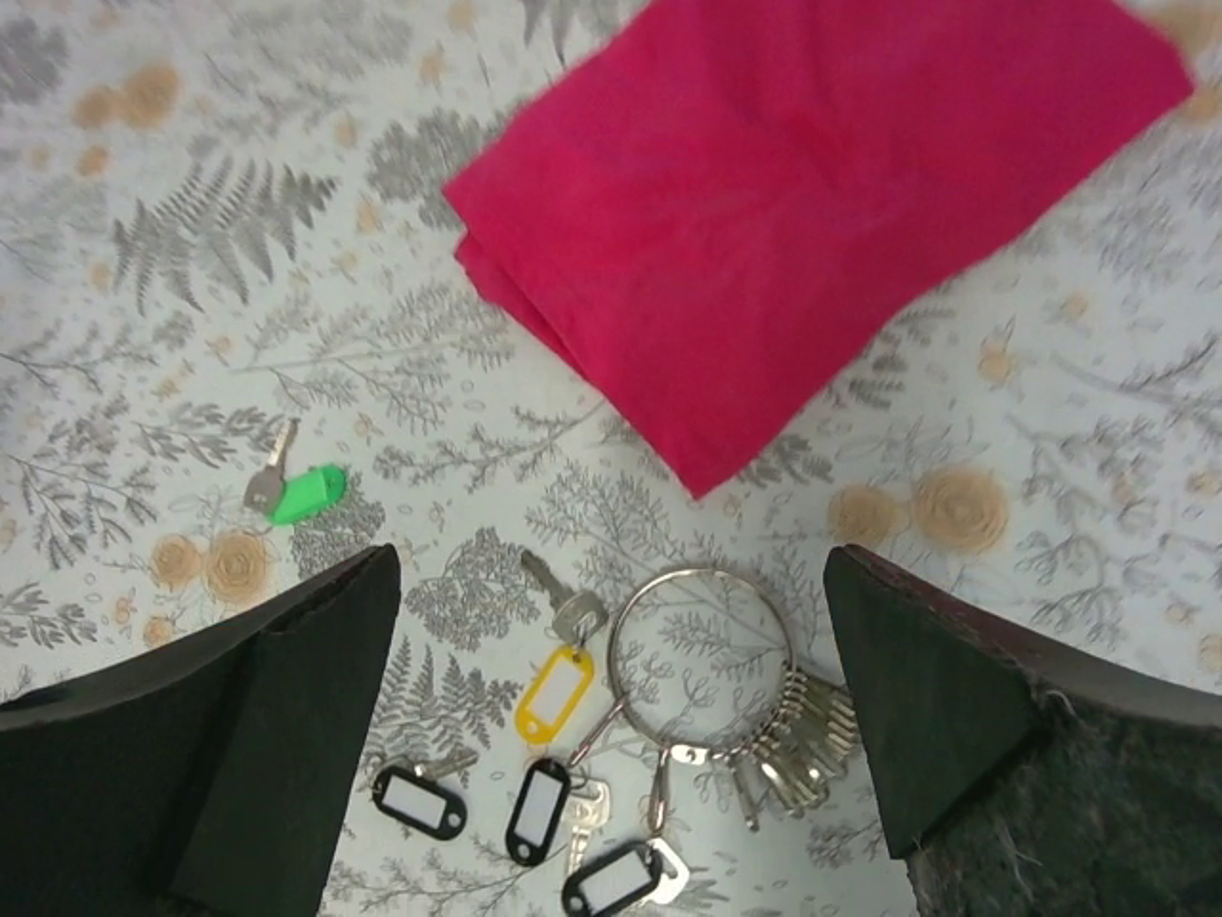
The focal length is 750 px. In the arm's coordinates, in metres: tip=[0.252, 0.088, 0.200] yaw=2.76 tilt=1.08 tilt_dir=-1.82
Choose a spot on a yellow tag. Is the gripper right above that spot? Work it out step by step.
Yellow tag: pixel (566, 677)
Where the gripper would land: (722, 588)
Error right in the image ~ -0.072 m
Error up in the image ~ -0.040 m
Image right, in the arm's axes = (cos(yaw), sin(yaw)) = (cos(2.76), sin(2.76)) = (-0.928, 0.372)
Image up, in the arm's axes = (-sin(yaw), cos(yaw)) = (-0.372, -0.928)
Move = error right * image right + error up * image up = -0.072 * (-0.928, 0.372) + (-0.040) * (-0.372, -0.928) = (0.082, 0.010) m
Target = tip + move = (0.252, 0.088) + (0.082, 0.010) = (0.334, 0.098) m
Length of the move = sqrt(0.082**2 + 0.010**2) = 0.083 m
Lined up (within 0.02 m)? 0.083 >= 0.02, so no
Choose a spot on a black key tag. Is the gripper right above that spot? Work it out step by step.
Black key tag: pixel (545, 788)
Where the gripper would land: (722, 588)
Error right in the image ~ -0.082 m
Error up in the image ~ -0.089 m
Image right, in the arm's axes = (cos(yaw), sin(yaw)) = (cos(2.76), sin(2.76)) = (-0.928, 0.372)
Image up, in the arm's axes = (-sin(yaw), cos(yaw)) = (-0.372, -0.928)
Move = error right * image right + error up * image up = -0.082 * (-0.928, 0.372) + (-0.089) * (-0.372, -0.928) = (0.109, 0.052) m
Target = tip + move = (0.252, 0.088) + (0.109, 0.052) = (0.361, 0.140) m
Length of the move = sqrt(0.109**2 + 0.052**2) = 0.121 m
Lined up (within 0.02 m)? 0.121 >= 0.02, so no
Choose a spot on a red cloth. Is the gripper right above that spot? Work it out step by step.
Red cloth: pixel (707, 218)
Where the gripper would land: (722, 588)
Error right in the image ~ -0.001 m
Error up in the image ~ 0.167 m
Image right, in the arm's axes = (cos(yaw), sin(yaw)) = (cos(2.76), sin(2.76)) = (-0.928, 0.372)
Image up, in the arm's axes = (-sin(yaw), cos(yaw)) = (-0.372, -0.928)
Move = error right * image right + error up * image up = -0.001 * (-0.928, 0.372) + 0.167 * (-0.372, -0.928) = (-0.061, -0.155) m
Target = tip + move = (0.252, 0.088) + (-0.061, -0.155) = (0.191, -0.067) m
Length of the move = sqrt((-0.061)**2 + (-0.155)**2) = 0.167 m
Lined up (within 0.02 m)? 0.167 >= 0.02, so no
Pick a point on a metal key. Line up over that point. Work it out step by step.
Metal key: pixel (264, 488)
Where the gripper would land: (722, 588)
Error right in the image ~ -0.241 m
Error up in the image ~ 0.053 m
Image right, in the arm's axes = (cos(yaw), sin(yaw)) = (cos(2.76), sin(2.76)) = (-0.928, 0.372)
Image up, in the arm's axes = (-sin(yaw), cos(yaw)) = (-0.372, -0.928)
Move = error right * image right + error up * image up = -0.241 * (-0.928, 0.372) + 0.053 * (-0.372, -0.928) = (0.204, -0.139) m
Target = tip + move = (0.252, 0.088) + (0.204, -0.139) = (0.456, -0.051) m
Length of the move = sqrt(0.204**2 + (-0.139)**2) = 0.247 m
Lined up already (within 0.02 m)? 0.247 >= 0.02, so no
